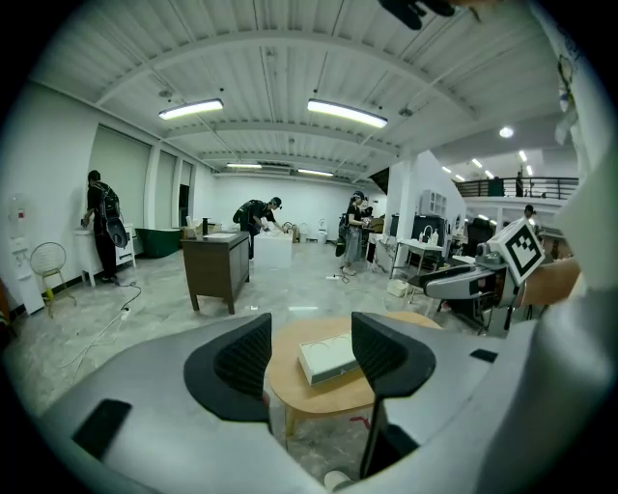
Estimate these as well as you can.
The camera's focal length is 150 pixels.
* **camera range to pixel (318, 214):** 18.7 ft.
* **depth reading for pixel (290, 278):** 7.8 ft.
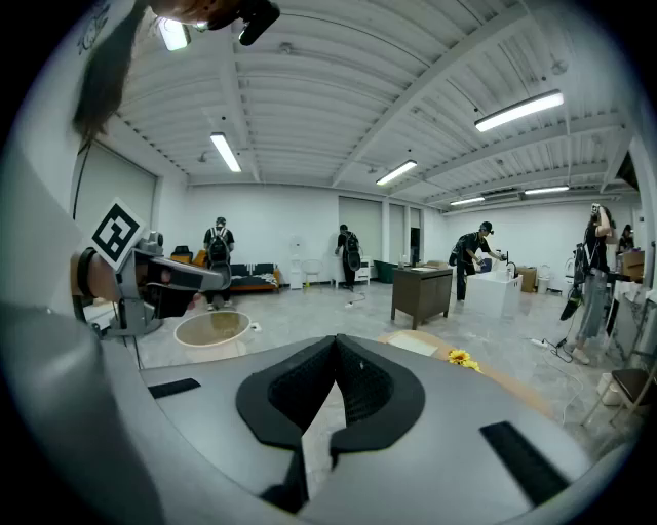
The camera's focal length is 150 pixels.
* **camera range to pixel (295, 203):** 12.8 ft.
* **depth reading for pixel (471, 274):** 8.3 ft.
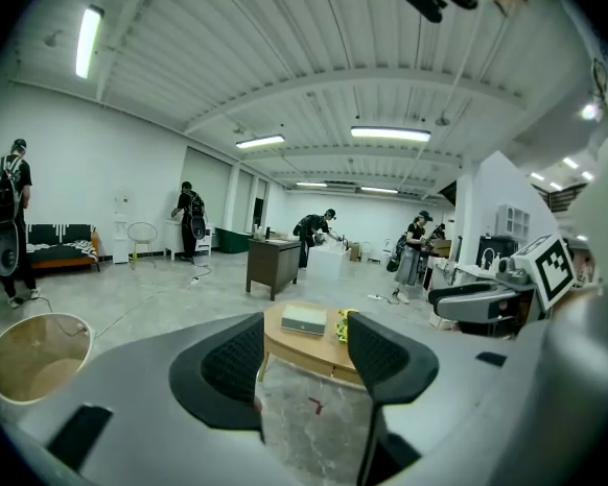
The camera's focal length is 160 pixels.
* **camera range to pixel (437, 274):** 7.5 ft.
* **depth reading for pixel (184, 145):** 9.0 ft.
